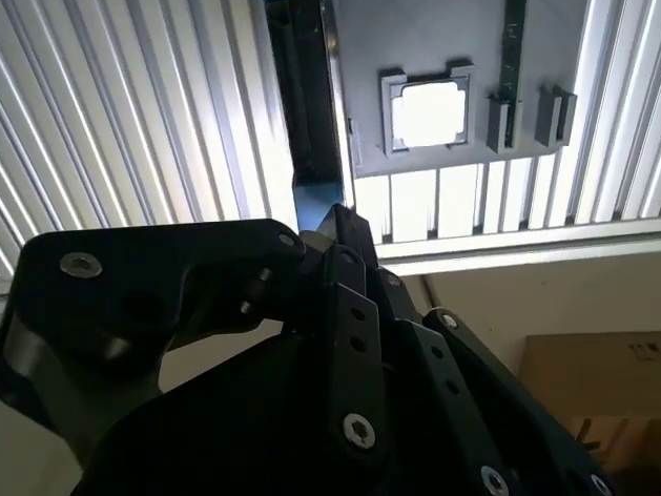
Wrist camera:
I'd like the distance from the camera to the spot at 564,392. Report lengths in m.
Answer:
I'd say 1.107 m.
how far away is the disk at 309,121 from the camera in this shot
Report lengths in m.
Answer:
Somewhere near 0.157 m.
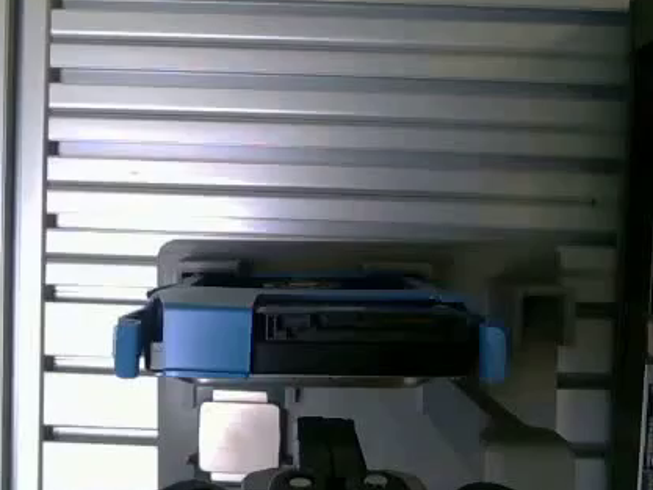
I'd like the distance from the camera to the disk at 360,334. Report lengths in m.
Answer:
I'd say 0.186 m.
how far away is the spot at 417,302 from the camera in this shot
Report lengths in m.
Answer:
Somewhere near 0.212 m.
